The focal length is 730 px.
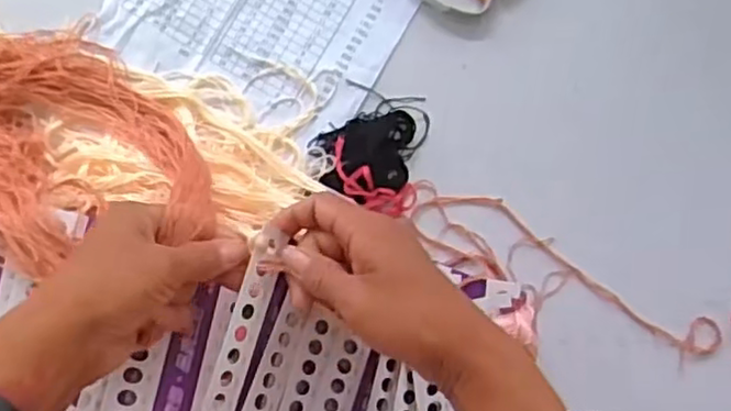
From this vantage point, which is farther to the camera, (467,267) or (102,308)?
(467,267)

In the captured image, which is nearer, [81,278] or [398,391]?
[81,278]

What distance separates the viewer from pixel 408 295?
386mm

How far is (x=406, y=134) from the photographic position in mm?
562

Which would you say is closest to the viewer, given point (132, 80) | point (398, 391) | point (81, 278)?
point (81, 278)

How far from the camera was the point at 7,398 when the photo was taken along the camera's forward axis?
0.308m

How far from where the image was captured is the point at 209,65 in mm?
546

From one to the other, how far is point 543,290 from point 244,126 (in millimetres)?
261

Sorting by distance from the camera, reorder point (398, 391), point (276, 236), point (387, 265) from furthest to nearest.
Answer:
1. point (398, 391)
2. point (276, 236)
3. point (387, 265)

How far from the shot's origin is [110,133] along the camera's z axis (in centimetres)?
51.5

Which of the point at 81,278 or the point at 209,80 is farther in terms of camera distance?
the point at 209,80

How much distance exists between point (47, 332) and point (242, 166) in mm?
232

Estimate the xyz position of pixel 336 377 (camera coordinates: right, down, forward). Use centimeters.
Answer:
(-1.9, 11.4, 47.8)

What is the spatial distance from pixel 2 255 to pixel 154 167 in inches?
4.64

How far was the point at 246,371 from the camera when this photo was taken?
1.408 ft

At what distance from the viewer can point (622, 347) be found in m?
0.581

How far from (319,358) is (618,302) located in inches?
9.83

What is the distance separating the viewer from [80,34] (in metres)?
0.532

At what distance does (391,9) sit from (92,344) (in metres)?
0.352

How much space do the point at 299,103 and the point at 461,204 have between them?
0.148 metres

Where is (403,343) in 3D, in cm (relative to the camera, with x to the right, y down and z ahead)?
(2.0, 7.2, 38.0)

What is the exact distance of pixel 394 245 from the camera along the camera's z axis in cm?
40.7

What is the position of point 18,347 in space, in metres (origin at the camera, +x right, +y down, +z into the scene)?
(-0.156, 0.064, 0.315)
